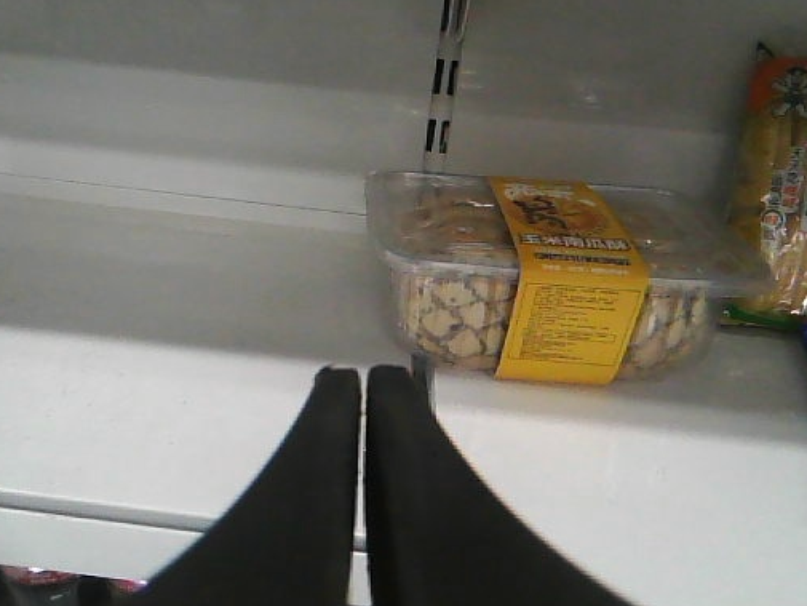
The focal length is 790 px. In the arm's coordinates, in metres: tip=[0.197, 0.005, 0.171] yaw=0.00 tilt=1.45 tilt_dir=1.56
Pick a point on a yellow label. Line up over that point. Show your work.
Yellow label: pixel (555, 277)
Spot straight below the gripper: below the image
Error right in the image: about 0.126 m
Error up in the image: about 0.291 m
Image right, in the arm's axes = (cos(yaw), sin(yaw)) = (cos(0.00), sin(0.00)) = (1.000, 0.000)
Image up, in the arm's axes = (-sin(yaw), cos(yaw)) = (0.000, 1.000)
Move = error right * image right + error up * image up = 0.126 * (1.000, 0.000) + 0.291 * (0.000, 1.000) = (0.126, 0.291) m
Target = tip + move = (0.197, 0.005) + (0.126, 0.291) = (0.323, 0.296) m
Length of the move = sqrt(0.126^2 + 0.291^2) = 0.317 m
Lined up to begin with (within 0.02 m)? 0.317 >= 0.02, so no
